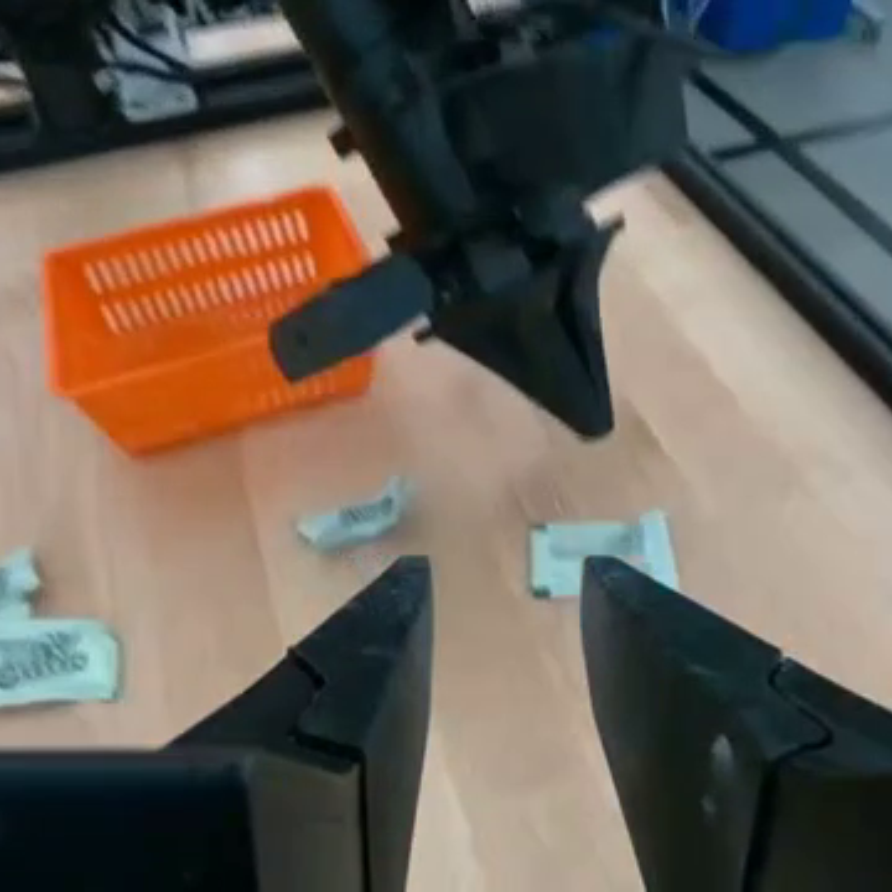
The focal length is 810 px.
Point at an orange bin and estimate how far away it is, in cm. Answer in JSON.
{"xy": [169, 293], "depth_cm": 43.0}
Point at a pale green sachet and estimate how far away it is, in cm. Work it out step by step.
Location: (50, 657)
Edge pixels: (45, 620), (45, 702)
Apparent span = 702 - 620 = 82 px
Physical span ≈ 3.1 cm
Distance from the camera = focal length · physical span / apparent span = 810 · 3.1 / 82 = 30.6 cm
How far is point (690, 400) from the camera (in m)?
0.39
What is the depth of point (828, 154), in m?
2.10
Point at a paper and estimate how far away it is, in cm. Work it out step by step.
Location: (353, 524)
Edge pixels: (308, 541), (412, 494)
Apparent span = √((412 - 308)² + (541 - 494)²) = 114 px
Physical span ≈ 5.0 cm
Distance from the camera = focal length · physical span / apparent span = 810 · 5.0 / 114 = 35.5 cm
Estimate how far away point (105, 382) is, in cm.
33.7
